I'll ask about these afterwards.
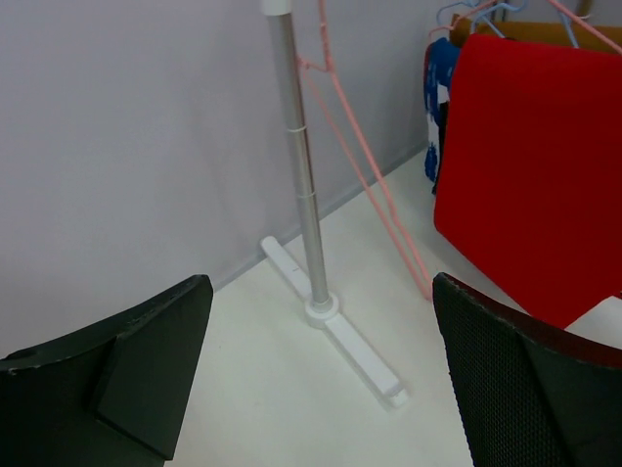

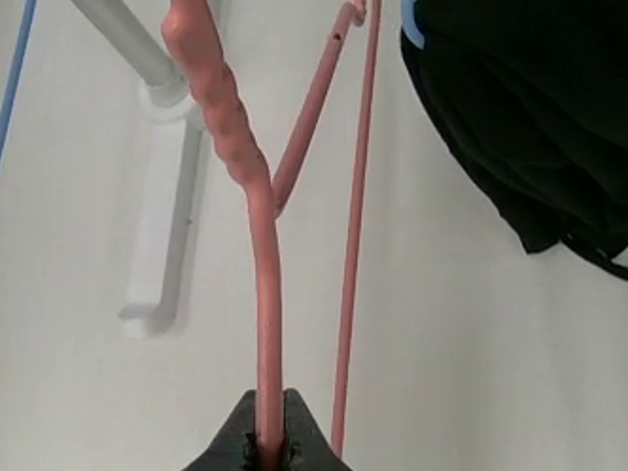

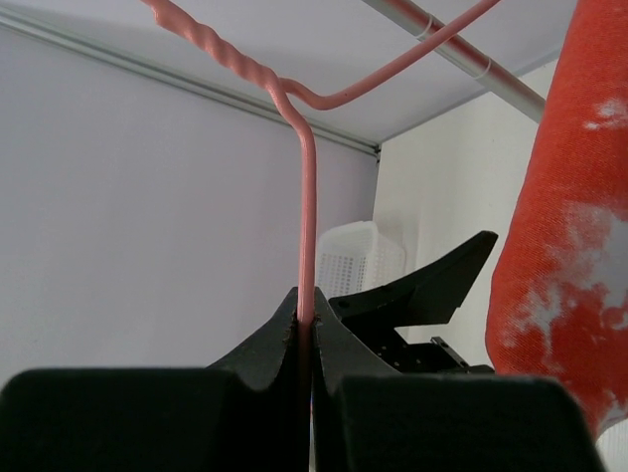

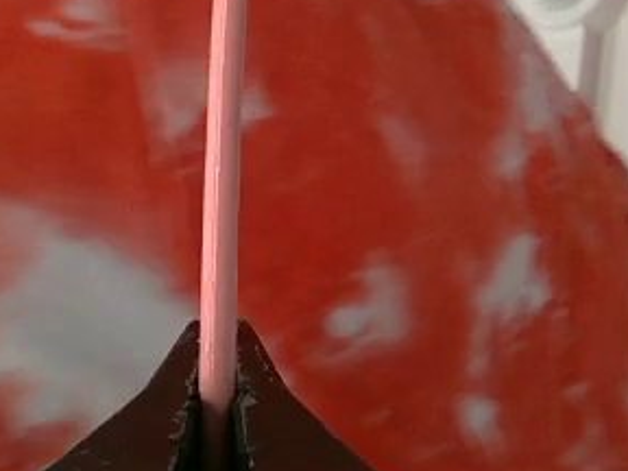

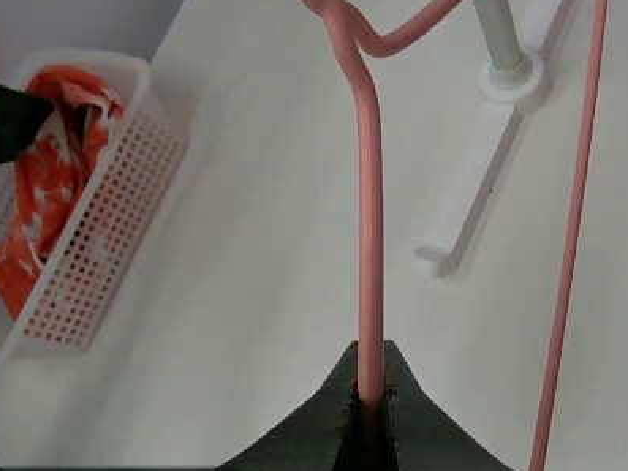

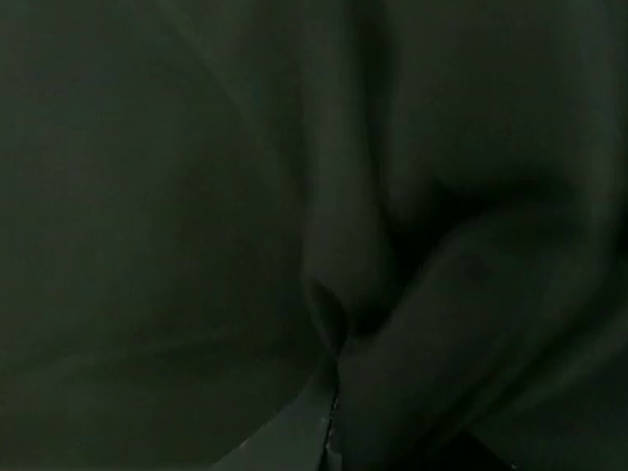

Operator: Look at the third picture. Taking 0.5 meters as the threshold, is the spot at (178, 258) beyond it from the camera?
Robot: Yes
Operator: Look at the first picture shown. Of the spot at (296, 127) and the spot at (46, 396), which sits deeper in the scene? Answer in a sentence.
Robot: The farther one is the spot at (296, 127).
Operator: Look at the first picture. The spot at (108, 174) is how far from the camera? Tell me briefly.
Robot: 0.492 meters from the camera.
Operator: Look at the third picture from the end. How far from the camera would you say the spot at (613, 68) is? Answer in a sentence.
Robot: The spot at (613, 68) sits about 0.529 meters away.
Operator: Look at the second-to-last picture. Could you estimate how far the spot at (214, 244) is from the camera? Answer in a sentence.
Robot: The camera is 0.653 meters from the spot at (214, 244).
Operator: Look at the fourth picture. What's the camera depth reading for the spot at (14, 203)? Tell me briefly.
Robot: Approximately 0.155 meters.
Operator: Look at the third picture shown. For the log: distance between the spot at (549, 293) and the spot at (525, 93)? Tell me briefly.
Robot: ~0.335 meters
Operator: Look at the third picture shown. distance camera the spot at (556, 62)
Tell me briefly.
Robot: About 0.589 meters.
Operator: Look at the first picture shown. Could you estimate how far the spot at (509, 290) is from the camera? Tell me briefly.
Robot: Looks like 0.484 meters.
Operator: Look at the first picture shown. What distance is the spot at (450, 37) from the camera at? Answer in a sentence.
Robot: It's 0.627 meters away.
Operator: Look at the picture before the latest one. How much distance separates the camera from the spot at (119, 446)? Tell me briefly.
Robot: 0.616 meters.
